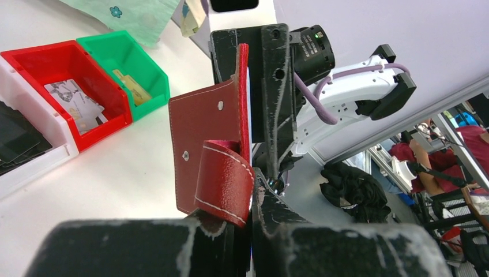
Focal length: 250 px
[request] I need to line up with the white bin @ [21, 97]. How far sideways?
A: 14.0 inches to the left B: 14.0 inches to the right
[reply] A
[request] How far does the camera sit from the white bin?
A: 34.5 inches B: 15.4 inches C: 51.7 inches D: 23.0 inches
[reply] B
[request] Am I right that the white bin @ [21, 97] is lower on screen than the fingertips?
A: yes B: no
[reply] B
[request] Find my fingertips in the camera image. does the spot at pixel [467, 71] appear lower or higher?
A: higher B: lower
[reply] A
